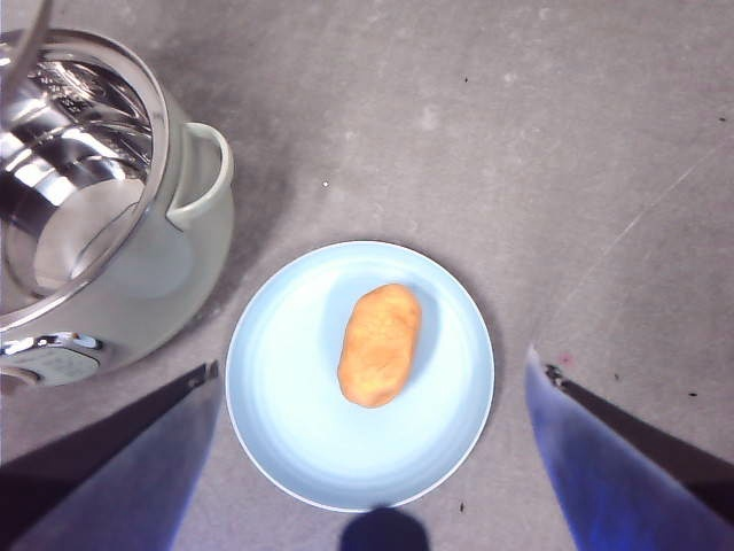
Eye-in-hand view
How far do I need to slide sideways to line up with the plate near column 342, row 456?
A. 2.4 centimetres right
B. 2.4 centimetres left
B
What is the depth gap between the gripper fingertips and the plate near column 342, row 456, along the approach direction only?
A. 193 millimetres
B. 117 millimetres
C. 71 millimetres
A
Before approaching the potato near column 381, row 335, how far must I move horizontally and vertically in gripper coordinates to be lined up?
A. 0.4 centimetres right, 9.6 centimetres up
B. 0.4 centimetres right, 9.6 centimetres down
B
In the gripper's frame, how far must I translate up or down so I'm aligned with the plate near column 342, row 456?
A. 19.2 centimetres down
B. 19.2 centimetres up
A
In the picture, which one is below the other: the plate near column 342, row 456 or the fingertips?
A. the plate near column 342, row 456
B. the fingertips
A
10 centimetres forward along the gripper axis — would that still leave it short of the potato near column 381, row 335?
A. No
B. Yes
B
